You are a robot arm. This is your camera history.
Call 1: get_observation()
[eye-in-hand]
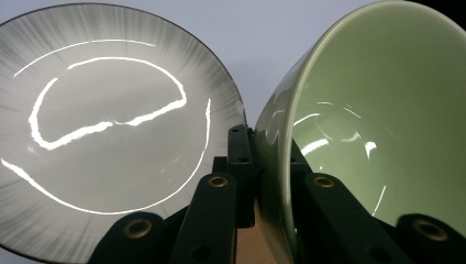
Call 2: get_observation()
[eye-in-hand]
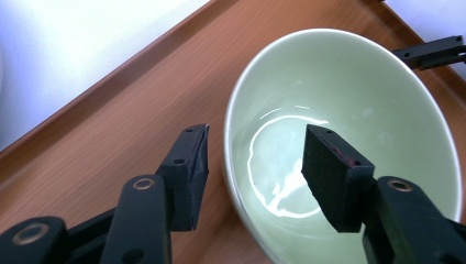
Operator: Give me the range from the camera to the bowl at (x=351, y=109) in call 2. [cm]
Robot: The bowl at (x=351, y=109) in call 2 sits 15.5 cm from the camera.
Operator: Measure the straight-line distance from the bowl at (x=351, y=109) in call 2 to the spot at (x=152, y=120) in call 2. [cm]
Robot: distance from the bowl at (x=351, y=109) in call 2 to the spot at (x=152, y=120) in call 2 is roughly 12.8 cm
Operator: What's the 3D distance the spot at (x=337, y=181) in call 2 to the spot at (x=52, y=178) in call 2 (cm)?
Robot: distance from the spot at (x=337, y=181) in call 2 to the spot at (x=52, y=178) in call 2 is roughly 14.0 cm
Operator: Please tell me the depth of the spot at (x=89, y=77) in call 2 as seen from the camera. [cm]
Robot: Seen from the camera, the spot at (x=89, y=77) in call 2 lies at a depth of 14.6 cm.
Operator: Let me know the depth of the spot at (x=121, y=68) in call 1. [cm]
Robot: In camera coordinates, the spot at (x=121, y=68) in call 1 has a depth of 19.3 cm.
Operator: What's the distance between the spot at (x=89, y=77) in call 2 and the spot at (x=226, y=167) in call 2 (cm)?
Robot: Straight-line distance, the spot at (x=89, y=77) in call 2 to the spot at (x=226, y=167) in call 2: 11.3 cm.
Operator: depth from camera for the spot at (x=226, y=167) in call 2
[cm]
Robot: The estimated depth of the spot at (x=226, y=167) in call 2 from the camera is 8.9 cm.
